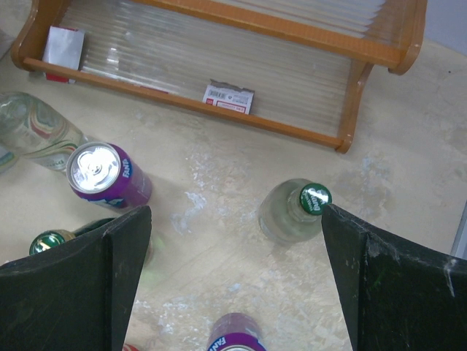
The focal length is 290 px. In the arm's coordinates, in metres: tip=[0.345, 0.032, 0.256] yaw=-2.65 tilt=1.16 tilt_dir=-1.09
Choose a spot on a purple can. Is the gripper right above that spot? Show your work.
Purple can: at (103, 175)
Where the gripper would land: (231, 239)
Error right in the image: about -0.131 m
Error up in the image: about 0.056 m
Image right, in the arm's axes = (cos(yaw), sin(yaw)) = (cos(-2.65), sin(-2.65)) = (-0.882, -0.472)
Image up, in the arm's axes = (-sin(yaw), cos(yaw)) = (0.472, -0.882)
Move = error right * image right + error up * image up = -0.131 * (-0.882, -0.472) + 0.056 * (0.472, -0.882) = (0.142, 0.012) m
New position = tip + move = (0.345, 0.032) + (0.142, 0.012) = (0.487, 0.044) m
Length of the move = sqrt(0.142^2 + 0.012^2) = 0.143 m
Lined up (within 0.02 m)? 0.143 >= 0.02, so no
